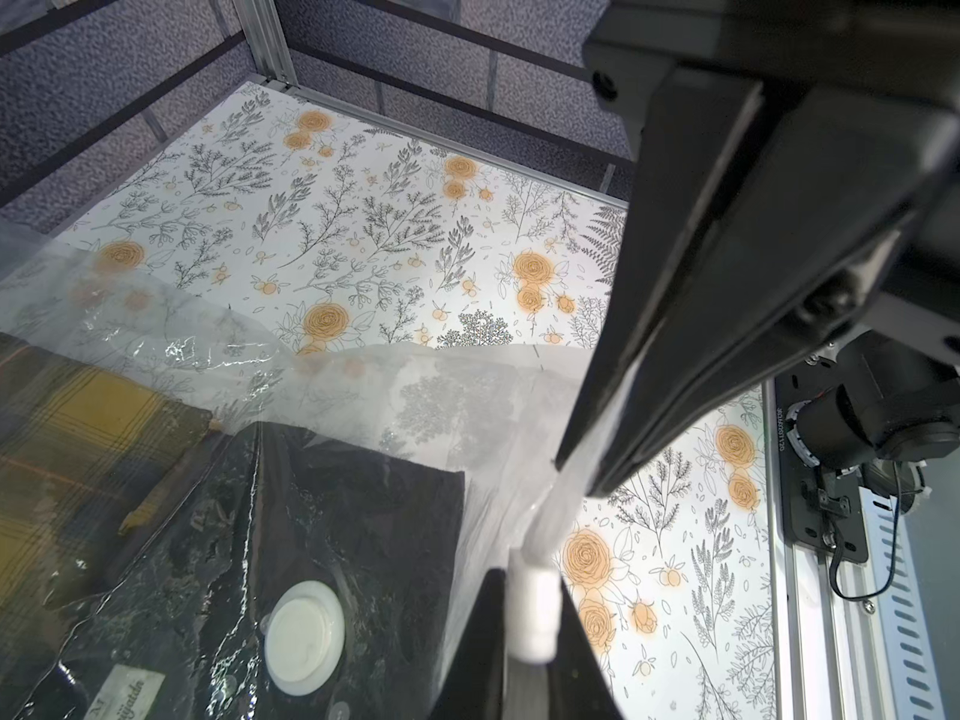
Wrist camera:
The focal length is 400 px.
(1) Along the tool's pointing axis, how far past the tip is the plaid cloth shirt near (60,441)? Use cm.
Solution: 14 centimetres.
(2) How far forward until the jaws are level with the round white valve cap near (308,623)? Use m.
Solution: 0.08 metres.
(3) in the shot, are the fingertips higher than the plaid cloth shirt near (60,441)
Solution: No.
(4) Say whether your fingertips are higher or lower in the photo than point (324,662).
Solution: Higher.
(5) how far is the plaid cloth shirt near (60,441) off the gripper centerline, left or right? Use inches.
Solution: Left by 11 inches.
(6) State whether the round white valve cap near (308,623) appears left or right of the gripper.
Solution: Left.
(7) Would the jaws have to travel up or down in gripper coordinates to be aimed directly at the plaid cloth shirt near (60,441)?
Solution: Down.
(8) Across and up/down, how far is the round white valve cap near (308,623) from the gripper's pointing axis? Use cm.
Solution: Left by 12 centimetres; down by 15 centimetres.
